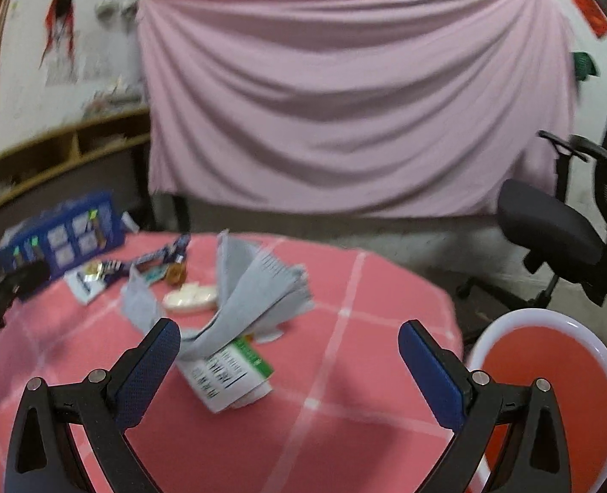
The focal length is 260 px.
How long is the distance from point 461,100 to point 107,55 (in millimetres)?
1632

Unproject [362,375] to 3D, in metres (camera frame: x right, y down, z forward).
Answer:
(0.043, 0.090, 0.165)

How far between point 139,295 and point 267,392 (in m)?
0.113

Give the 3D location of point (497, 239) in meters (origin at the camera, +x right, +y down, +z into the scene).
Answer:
(0.838, -0.027, 0.903)

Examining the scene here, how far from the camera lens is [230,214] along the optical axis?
1.238 metres

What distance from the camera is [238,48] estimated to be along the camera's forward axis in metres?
0.777

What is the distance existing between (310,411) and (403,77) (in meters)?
0.935

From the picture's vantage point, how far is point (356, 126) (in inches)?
33.06

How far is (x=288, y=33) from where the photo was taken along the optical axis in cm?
71.9

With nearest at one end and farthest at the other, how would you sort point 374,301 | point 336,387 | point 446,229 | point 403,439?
point 403,439, point 336,387, point 374,301, point 446,229

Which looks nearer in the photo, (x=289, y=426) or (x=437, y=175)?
(x=289, y=426)

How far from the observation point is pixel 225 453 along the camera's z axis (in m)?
0.107

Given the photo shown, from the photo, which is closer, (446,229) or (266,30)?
(266,30)

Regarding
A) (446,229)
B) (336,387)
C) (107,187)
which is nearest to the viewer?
(336,387)

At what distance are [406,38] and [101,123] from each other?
1.201 metres

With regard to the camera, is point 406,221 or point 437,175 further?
point 406,221

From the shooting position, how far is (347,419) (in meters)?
0.133

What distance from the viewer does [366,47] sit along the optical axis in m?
0.701

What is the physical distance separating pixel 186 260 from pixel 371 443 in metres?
0.263

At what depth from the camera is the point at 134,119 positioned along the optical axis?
2.895 feet

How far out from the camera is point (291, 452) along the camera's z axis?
4.43 inches

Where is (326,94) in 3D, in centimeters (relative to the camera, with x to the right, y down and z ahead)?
(8.6, -52.5, 79.5)

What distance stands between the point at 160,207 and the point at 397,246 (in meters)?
1.286
